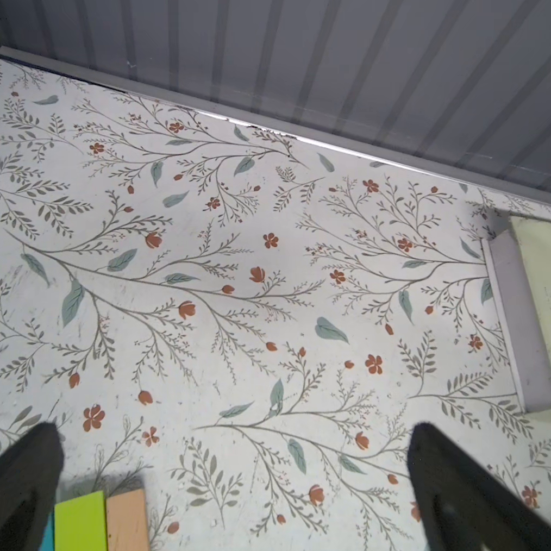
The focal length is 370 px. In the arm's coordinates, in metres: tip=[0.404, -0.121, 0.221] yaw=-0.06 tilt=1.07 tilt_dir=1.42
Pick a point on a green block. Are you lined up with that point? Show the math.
Green block: at (82, 526)
Where the gripper would land if lowered vertically: (188, 476)
Error right in the picture ≈ -0.066 m
Error up in the picture ≈ -0.026 m
Picture right, in the arm's axes = (cos(yaw), sin(yaw)) = (cos(-0.06), sin(-0.06)) = (0.998, -0.060)
Picture up, in the arm's axes = (-sin(yaw), cos(yaw)) = (0.060, 0.998)
Move = error right * picture right + error up * picture up = -0.066 * (0.998, -0.060) + (-0.026) * (0.060, 0.998) = (-0.067, -0.022) m
Goal = tip + move = (0.404, -0.121) + (-0.067, -0.022) = (0.337, -0.143) m
Distance to move = sqrt((-0.067)^2 + (-0.022)^2) = 0.071 m
Lined up (within 0.02 m)? 0.071 >= 0.02, so no
